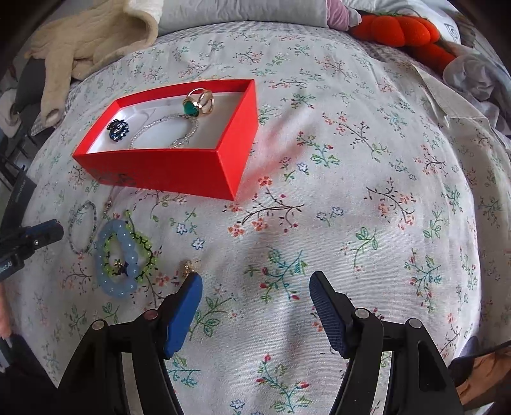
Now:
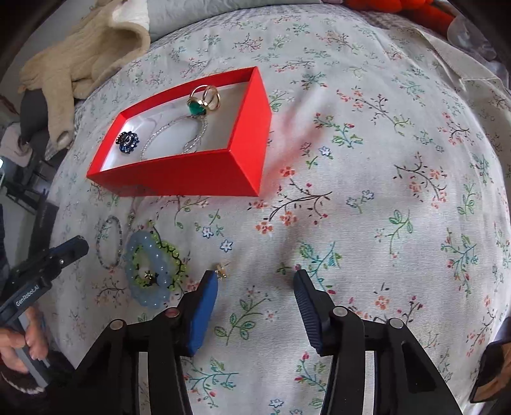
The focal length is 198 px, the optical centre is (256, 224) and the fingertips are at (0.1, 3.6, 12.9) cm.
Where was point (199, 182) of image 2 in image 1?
[181, 178]
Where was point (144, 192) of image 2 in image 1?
[125, 182]
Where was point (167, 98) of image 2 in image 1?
[164, 94]
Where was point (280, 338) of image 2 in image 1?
[243, 338]
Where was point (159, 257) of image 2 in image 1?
[131, 247]
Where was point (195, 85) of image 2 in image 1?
[193, 86]
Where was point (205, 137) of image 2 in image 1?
[194, 138]
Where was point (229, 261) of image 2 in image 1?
[199, 258]
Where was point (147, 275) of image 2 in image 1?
[117, 264]
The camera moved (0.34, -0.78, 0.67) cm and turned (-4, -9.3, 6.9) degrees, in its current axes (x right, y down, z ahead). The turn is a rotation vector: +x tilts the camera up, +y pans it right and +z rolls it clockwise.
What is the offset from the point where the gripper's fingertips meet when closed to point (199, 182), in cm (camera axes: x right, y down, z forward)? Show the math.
Match in image 1: (181, 178)
Lens distortion: too large to triangulate
Estimated depth ≈ 13.4 cm
Right of the camera ≈ -4.1 cm
Down from the camera ≈ -3.0 cm
From the fingertips = (right, down, depth) − fingertips = (-4.1, -3.0, 13.4) − (0.1, 3.6, 12.9) = (-4.2, -6.6, 0.5) cm
If I closed now, would that point be between the fingertips? no
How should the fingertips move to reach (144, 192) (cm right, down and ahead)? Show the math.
Match in image 1: (125, 182)
Lens distortion: too large to triangulate
Estimated depth ≈ 17.0 cm
Right of the camera ≈ -11.0 cm
Down from the camera ≈ -3.2 cm
From the fingertips = (right, down, depth) − fingertips = (-11.0, -3.2, 17.0) − (0.1, 3.6, 12.9) = (-11.1, -6.8, 4.1) cm
If I closed now, would that point be between the fingertips? no
